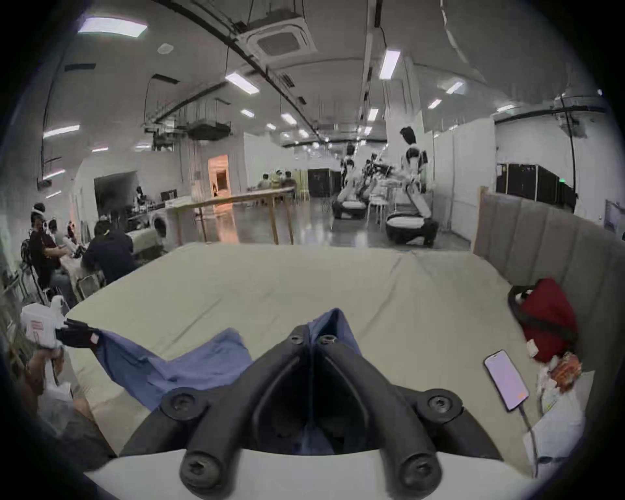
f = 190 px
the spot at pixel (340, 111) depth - 23 feet
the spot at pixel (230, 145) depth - 20 feet
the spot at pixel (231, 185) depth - 22 feet
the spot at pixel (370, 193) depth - 15 feet
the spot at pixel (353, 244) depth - 8 feet
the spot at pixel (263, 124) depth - 23 feet
